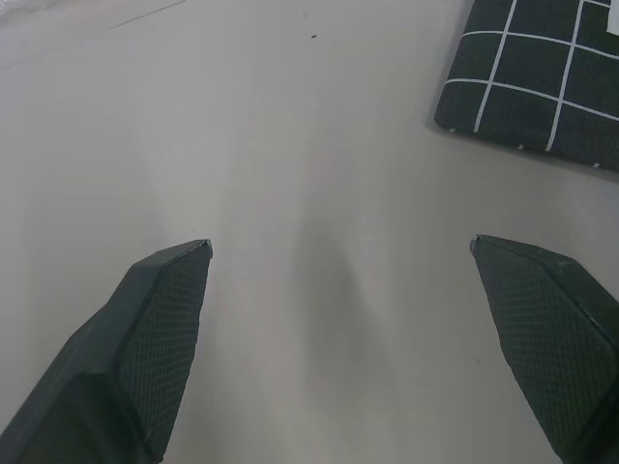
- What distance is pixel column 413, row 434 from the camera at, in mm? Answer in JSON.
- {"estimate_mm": 124}
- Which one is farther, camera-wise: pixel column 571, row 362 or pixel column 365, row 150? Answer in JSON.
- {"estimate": "pixel column 365, row 150"}
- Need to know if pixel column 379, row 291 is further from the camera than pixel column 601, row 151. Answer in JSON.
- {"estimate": false}
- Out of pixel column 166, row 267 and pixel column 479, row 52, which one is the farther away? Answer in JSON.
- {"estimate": "pixel column 479, row 52"}
